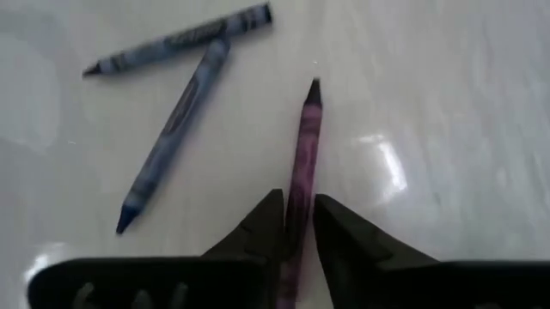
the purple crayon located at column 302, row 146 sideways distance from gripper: Left: 0.2cm.
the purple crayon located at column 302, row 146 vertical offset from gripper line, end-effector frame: Up: 2.7cm.
